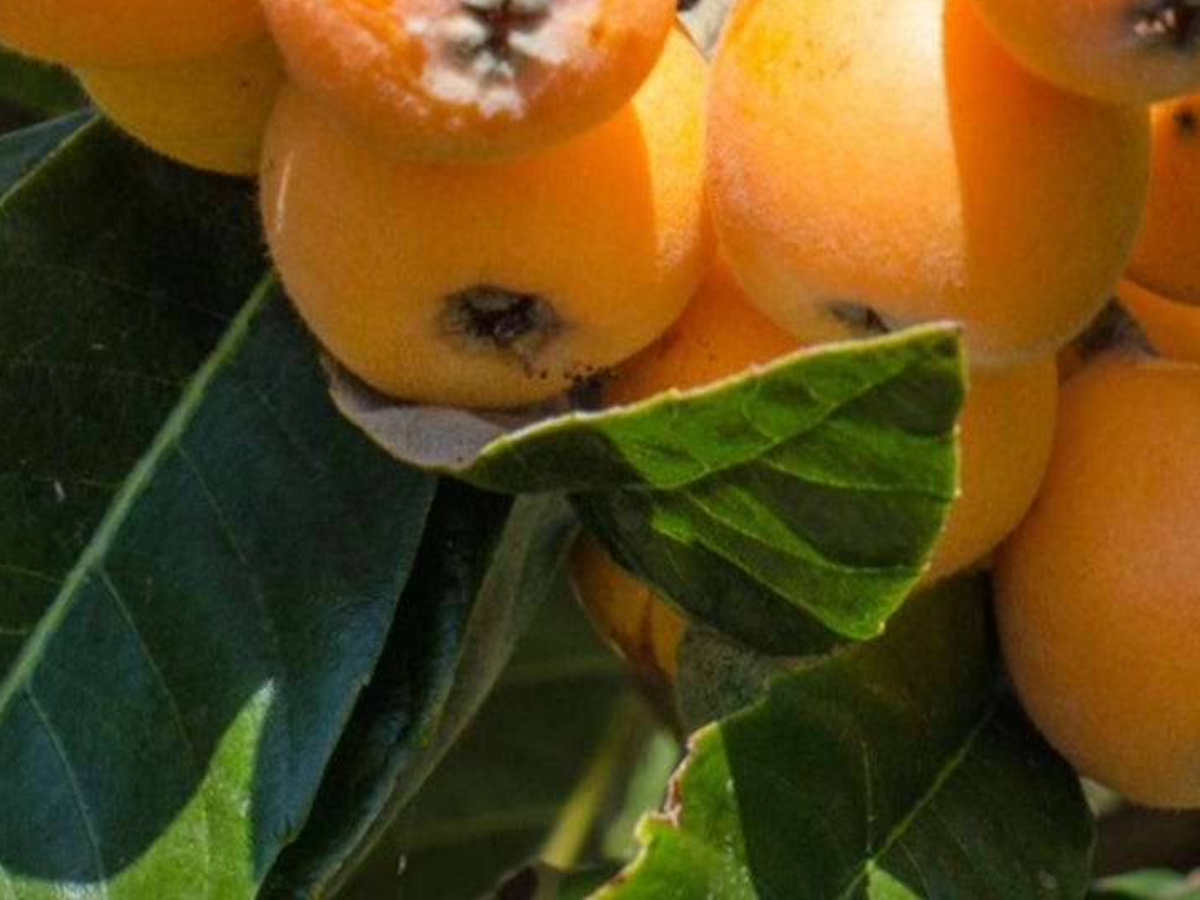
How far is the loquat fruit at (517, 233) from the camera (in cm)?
50.1
